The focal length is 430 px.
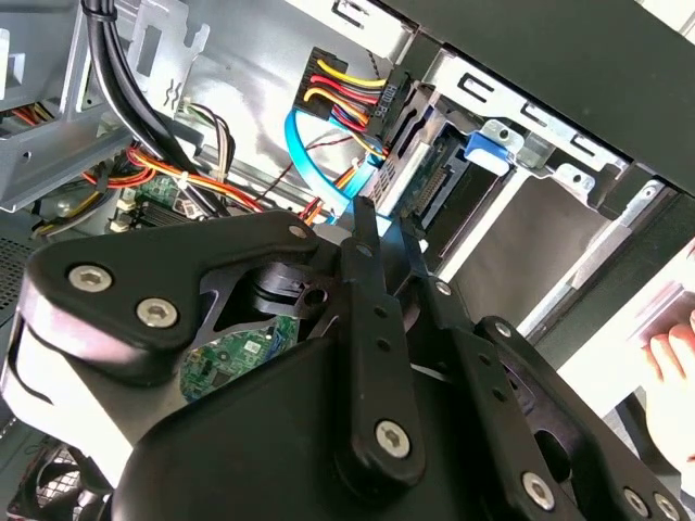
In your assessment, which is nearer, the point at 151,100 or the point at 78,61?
the point at 78,61

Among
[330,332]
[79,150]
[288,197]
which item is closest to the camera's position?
[330,332]

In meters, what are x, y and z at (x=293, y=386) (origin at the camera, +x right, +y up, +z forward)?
(-0.009, -0.022, 0.074)

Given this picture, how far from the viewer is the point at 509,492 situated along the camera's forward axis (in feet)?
0.210

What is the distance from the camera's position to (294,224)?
116mm

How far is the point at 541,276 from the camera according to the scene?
8.85 inches

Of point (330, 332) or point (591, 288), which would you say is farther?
point (591, 288)

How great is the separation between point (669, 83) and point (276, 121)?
0.783 feet

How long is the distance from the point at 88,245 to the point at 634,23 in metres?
0.158

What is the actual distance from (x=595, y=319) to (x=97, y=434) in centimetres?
18.4

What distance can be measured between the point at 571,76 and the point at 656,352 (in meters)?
0.357

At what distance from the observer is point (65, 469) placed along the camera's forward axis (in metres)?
0.332

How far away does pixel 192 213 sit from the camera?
31.5cm

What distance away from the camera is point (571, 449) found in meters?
0.092

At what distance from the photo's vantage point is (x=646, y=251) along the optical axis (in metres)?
0.165

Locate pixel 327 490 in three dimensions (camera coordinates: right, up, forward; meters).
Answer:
(-0.003, -0.033, 0.060)

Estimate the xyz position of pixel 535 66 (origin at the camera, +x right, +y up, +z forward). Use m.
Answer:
(0.059, 0.060, 0.134)

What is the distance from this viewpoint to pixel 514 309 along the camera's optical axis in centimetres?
23.7

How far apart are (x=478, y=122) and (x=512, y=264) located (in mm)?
125

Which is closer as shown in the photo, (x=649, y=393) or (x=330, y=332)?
(x=330, y=332)

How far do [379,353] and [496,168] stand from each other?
0.352 ft

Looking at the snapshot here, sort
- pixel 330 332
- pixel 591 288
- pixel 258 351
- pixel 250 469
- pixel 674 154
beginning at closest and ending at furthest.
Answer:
pixel 250 469, pixel 330 332, pixel 674 154, pixel 591 288, pixel 258 351

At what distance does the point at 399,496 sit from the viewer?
0.062 metres
